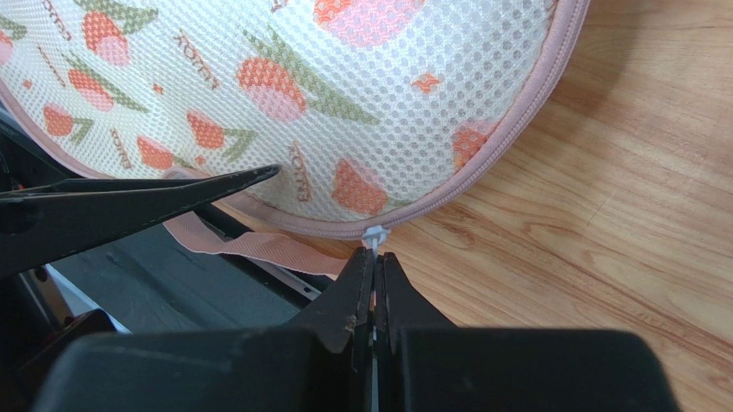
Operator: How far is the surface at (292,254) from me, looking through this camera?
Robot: Maybe 22.5 centimeters.
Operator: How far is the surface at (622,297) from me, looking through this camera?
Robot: Maybe 15.2 centimeters.
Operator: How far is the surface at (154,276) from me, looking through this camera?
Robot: Maybe 29.7 centimeters.
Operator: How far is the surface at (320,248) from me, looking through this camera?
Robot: Maybe 21.9 centimeters.
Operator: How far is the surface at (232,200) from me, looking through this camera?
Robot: Maybe 17.0 centimeters.
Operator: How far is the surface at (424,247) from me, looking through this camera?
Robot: Maybe 18.8 centimeters.
